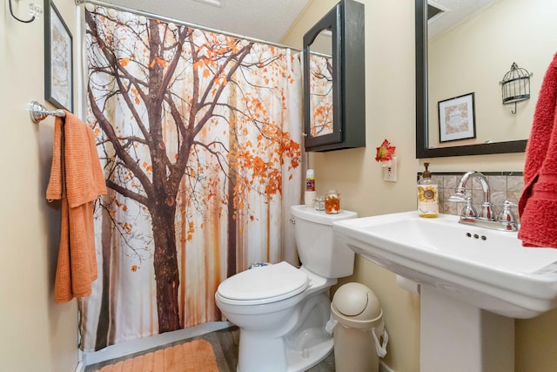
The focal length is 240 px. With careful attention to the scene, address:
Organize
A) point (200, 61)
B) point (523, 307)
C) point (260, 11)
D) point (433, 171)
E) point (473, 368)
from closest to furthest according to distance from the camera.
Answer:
point (523, 307), point (473, 368), point (433, 171), point (200, 61), point (260, 11)

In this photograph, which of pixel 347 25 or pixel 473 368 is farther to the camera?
pixel 347 25

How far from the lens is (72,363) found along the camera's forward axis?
1169 mm

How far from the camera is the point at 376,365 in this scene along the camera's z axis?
111 centimetres

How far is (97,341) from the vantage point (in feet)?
4.21

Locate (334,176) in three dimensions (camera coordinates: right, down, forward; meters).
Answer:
(0.36, -0.06, 1.55)

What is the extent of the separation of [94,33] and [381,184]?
167 centimetres

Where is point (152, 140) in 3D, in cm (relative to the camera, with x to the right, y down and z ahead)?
(-72, -26, 137)

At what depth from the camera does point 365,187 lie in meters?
1.29

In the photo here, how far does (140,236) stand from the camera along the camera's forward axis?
53.7 inches

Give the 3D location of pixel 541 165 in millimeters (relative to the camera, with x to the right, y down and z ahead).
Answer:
(462, -35, 424)

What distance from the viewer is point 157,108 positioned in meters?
1.38

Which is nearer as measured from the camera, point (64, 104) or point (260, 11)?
point (64, 104)

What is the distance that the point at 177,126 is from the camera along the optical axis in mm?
1423

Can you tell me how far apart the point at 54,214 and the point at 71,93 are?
1.92 feet

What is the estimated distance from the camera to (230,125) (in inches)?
60.8

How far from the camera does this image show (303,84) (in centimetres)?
171

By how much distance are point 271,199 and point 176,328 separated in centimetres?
97

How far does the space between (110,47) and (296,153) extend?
1231mm

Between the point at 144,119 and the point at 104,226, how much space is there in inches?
24.4

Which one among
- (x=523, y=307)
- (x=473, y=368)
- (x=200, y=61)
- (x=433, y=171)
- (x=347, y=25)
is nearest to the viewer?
(x=523, y=307)

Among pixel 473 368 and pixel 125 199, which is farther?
pixel 125 199

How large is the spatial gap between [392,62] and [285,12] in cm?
107
